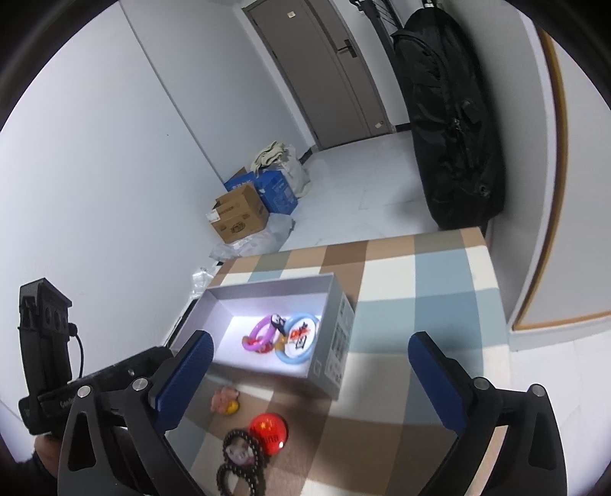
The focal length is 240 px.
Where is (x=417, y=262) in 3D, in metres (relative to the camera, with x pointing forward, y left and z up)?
(0.249, -0.119, 0.003)

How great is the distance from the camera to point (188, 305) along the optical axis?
1065 millimetres

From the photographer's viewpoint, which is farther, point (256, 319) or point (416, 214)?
point (416, 214)

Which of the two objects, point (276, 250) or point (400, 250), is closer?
point (400, 250)

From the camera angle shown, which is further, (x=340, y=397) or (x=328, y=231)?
(x=328, y=231)

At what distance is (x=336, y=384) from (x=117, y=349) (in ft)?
3.450

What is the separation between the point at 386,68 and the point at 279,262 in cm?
223.8

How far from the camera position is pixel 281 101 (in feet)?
6.343

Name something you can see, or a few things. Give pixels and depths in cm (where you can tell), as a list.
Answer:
- grey box [336,343]: 18.7 cm
- purple ring [260,336]
- table [420,290]: 22.2 cm
- red badge [268,433]: 16.7 cm

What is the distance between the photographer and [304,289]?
0.755ft

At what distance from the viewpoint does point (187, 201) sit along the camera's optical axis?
3.585 ft

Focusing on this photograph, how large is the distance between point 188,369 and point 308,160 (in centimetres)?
243.5

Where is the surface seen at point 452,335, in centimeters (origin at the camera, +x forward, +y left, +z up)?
(17.1, -12.1, -6.1)

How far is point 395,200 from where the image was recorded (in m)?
1.133

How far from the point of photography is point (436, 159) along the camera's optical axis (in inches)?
13.19

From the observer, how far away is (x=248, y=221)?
1.148 metres

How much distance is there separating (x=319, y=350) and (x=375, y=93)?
2385mm

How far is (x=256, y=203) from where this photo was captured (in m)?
1.163
